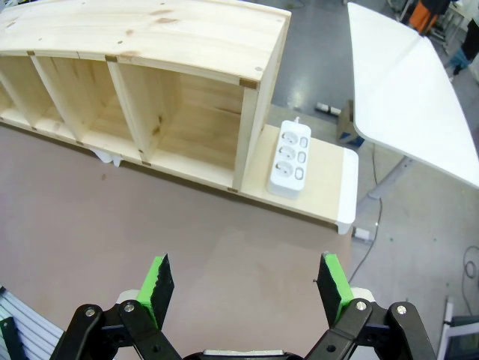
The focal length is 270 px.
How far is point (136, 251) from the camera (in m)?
0.517
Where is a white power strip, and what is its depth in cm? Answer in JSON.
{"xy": [287, 181], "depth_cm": 51.9}
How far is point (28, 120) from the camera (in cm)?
53.5
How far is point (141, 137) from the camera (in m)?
0.475
